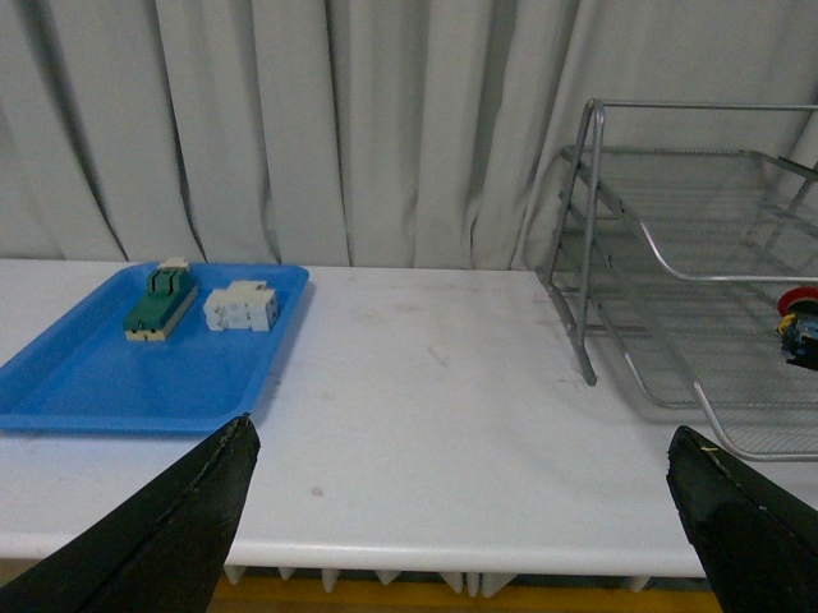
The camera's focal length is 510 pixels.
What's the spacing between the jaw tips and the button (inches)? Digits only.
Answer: 17
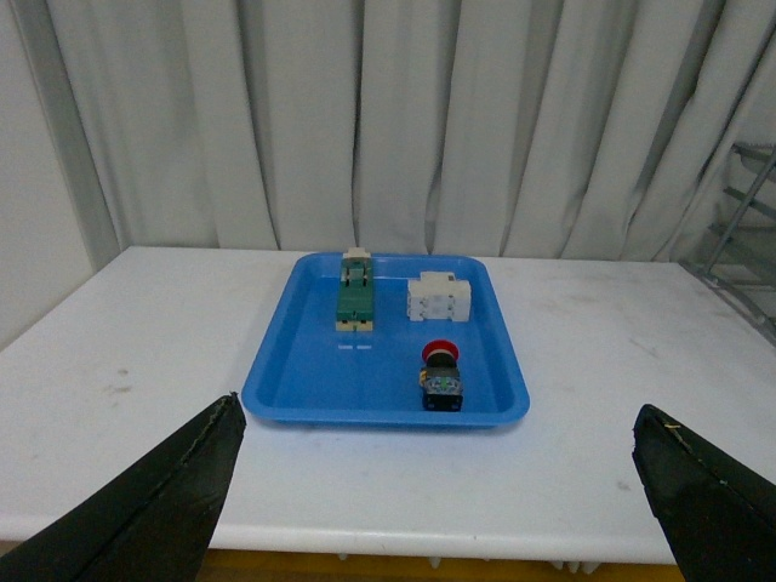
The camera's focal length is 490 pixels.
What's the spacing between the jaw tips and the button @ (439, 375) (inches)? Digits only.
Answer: 15
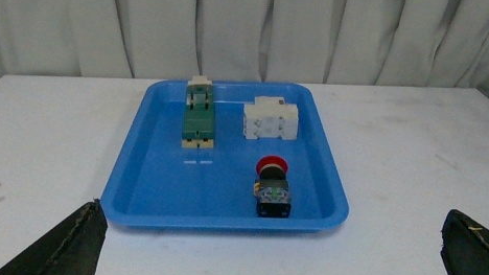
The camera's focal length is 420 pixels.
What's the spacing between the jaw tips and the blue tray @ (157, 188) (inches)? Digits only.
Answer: 17
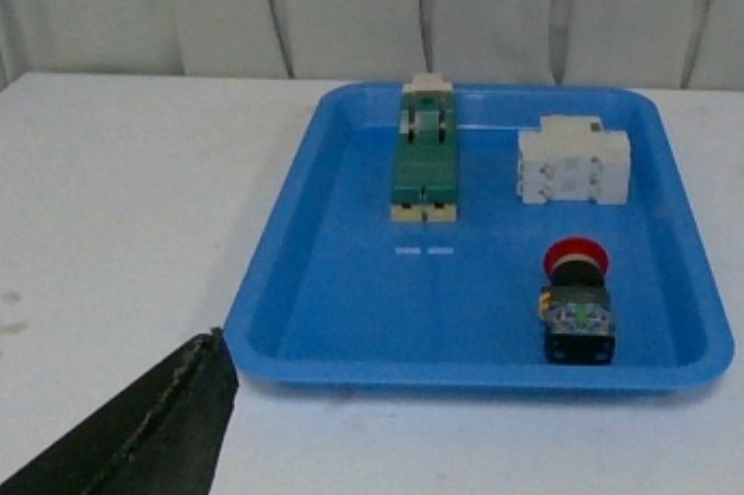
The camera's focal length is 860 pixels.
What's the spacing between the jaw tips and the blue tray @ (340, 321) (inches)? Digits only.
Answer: 16
